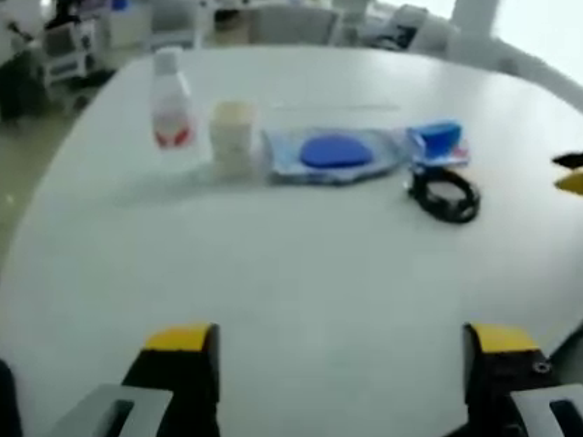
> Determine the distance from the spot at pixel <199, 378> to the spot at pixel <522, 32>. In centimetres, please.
roughly 301 cm
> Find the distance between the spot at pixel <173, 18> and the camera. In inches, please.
roughly 76 in
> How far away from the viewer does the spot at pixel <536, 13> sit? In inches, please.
roughly 55 in
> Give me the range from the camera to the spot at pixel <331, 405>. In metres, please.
roughly 0.20 m
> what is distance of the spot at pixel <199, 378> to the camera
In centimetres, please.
roughly 8 cm
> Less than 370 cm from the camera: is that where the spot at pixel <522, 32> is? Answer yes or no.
yes
